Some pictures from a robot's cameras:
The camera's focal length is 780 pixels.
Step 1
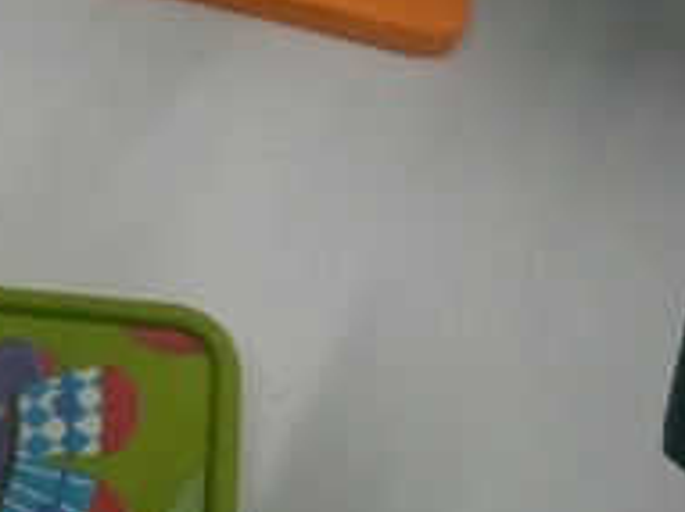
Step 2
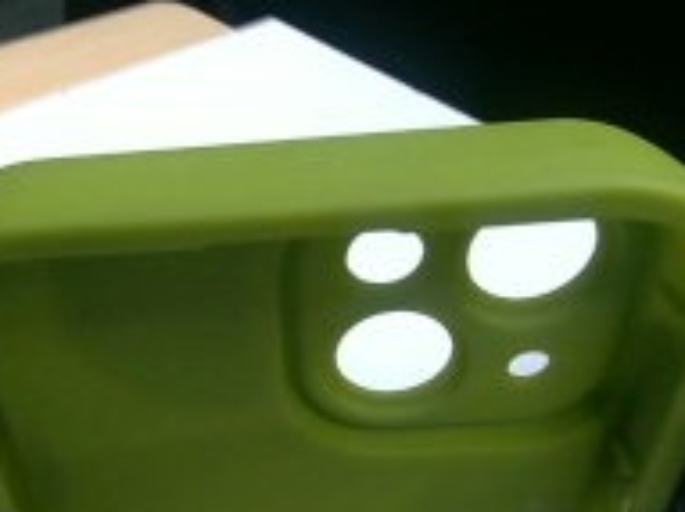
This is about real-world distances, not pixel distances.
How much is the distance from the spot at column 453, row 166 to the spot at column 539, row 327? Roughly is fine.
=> ~1 inch
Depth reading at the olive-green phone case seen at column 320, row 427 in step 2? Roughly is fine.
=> Roughly 3 inches.
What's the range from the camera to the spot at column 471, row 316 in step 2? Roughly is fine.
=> Close to 3 inches.
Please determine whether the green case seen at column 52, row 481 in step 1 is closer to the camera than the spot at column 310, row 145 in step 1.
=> Yes
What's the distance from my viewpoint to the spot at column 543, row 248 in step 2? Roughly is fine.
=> The spot at column 543, row 248 in step 2 sits about 16 inches away.
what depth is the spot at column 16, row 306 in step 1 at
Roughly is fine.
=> About 6 inches from the camera.
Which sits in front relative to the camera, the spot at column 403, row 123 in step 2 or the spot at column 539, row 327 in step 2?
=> The spot at column 539, row 327 in step 2 is closer to the camera.
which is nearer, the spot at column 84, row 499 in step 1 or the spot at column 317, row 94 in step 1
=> It looks like the spot at column 84, row 499 in step 1 is nearer.
